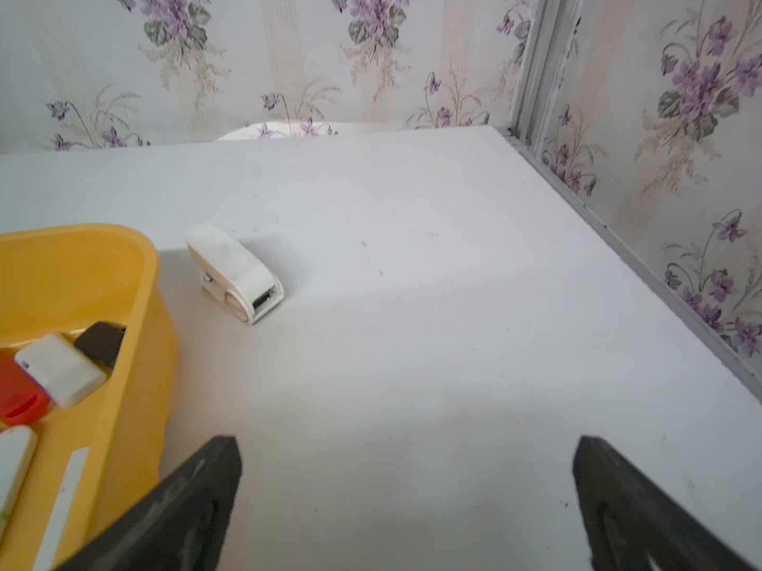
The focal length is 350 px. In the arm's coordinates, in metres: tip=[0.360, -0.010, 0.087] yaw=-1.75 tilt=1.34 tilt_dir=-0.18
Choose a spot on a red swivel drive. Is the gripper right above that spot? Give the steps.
Red swivel drive: pixel (0, 382)
Spot straight below the gripper: (392, 546)
Gap right in the image ≈ -0.199 m
Gap up in the image ≈ 0.056 m
Image right, in the arm's axes = (cos(yaw), sin(yaw)) = (cos(-1.75), sin(-1.75)) = (-0.178, -0.984)
Image up, in the arm's axes = (-sin(yaw), cos(yaw)) = (0.984, -0.178)
Move = gap right × image right + gap up × image up = -0.199 × (-0.178, -0.984) + 0.056 × (0.984, -0.178) = (0.091, 0.186) m
Goal = tip + move = (0.360, -0.010) + (0.091, 0.186) = (0.451, 0.176) m
Distance to move = √(0.091² + 0.186²) = 0.207 m
Lined up (within 0.02 m)? 0.207 ≥ 0.02, so no
